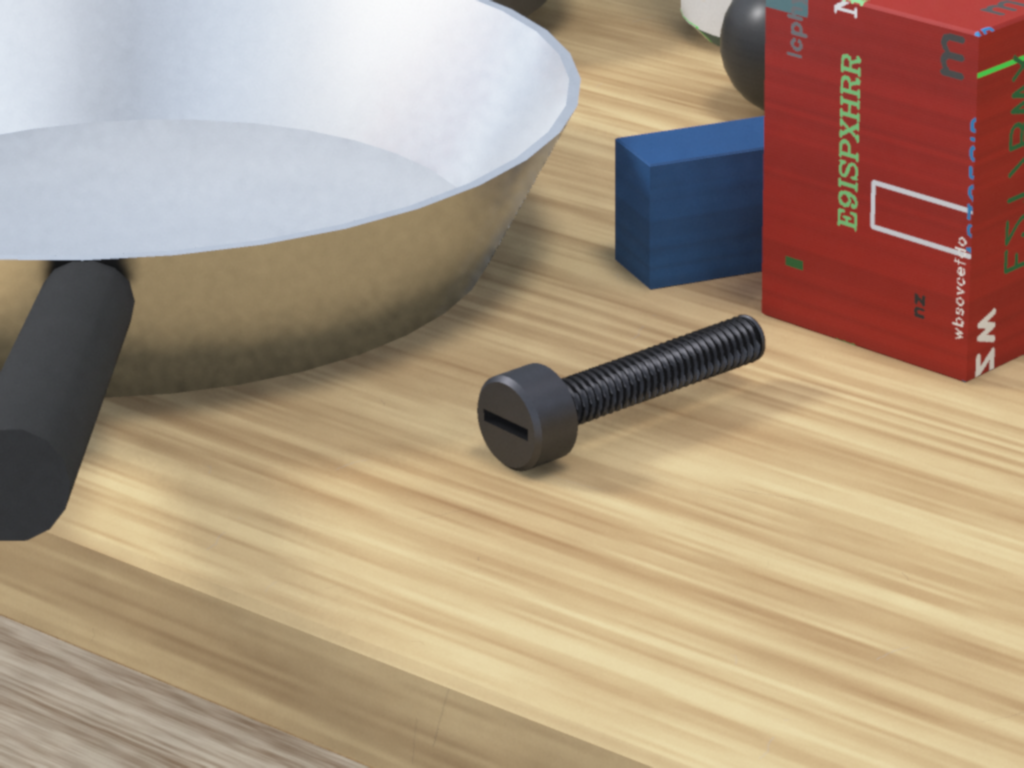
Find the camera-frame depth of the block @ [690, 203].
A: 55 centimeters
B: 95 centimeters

B

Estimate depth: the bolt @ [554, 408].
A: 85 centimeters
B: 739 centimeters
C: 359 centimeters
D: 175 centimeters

A

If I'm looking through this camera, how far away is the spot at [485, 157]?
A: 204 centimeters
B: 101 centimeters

B

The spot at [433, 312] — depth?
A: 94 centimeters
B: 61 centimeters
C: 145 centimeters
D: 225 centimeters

A

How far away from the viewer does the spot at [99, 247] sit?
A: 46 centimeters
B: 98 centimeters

B

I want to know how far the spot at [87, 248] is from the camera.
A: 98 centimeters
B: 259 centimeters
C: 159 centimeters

A

